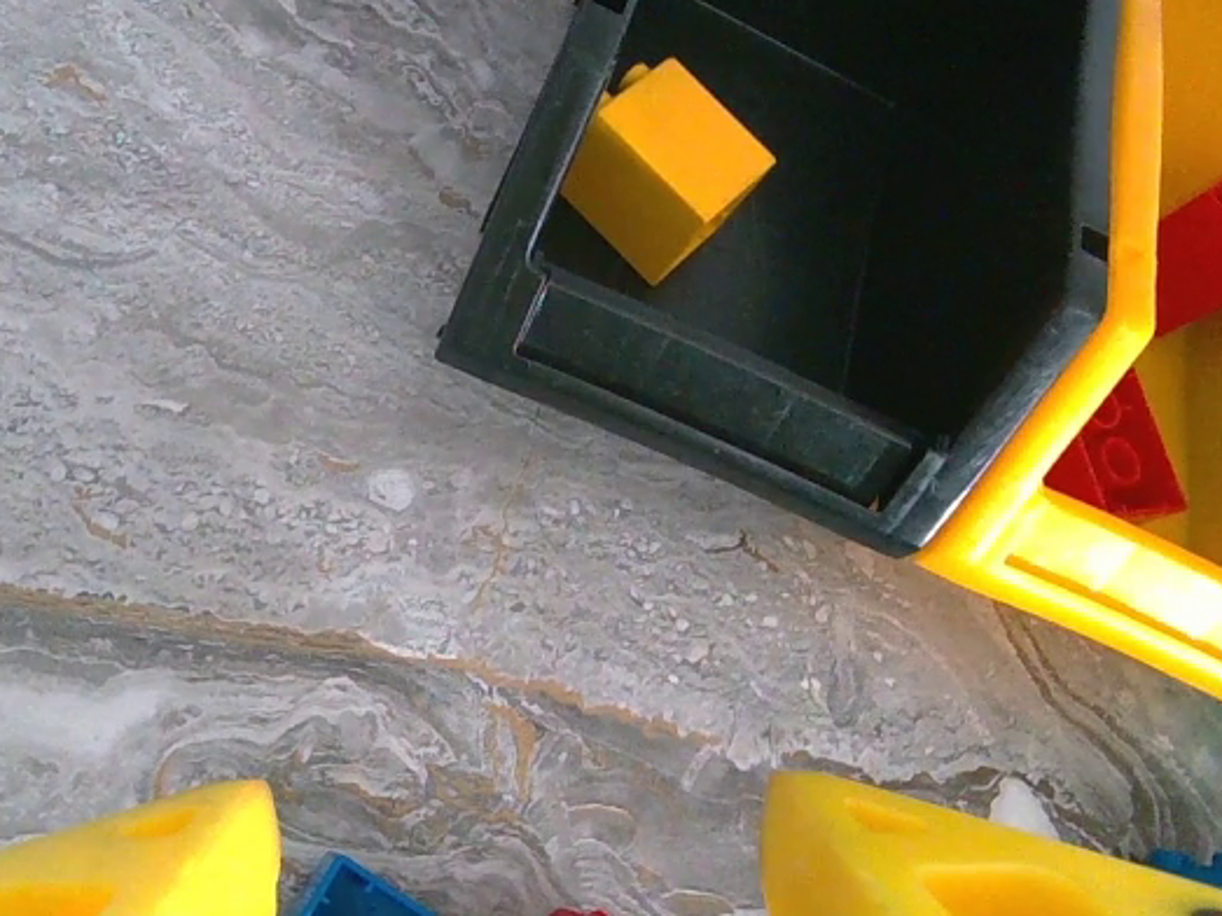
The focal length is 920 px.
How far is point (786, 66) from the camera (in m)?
0.291
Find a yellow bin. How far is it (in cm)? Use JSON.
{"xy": [1153, 587], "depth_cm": 21.1}
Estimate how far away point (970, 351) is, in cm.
20.6
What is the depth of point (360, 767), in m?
0.191
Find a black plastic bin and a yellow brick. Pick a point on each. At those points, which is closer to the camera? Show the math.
Black plastic bin: at (846, 354), depth ≈ 26.1 cm
Yellow brick: at (664, 167), depth ≈ 22.2 cm
Depths: 22.2 < 26.1
Closer to the camera: yellow brick
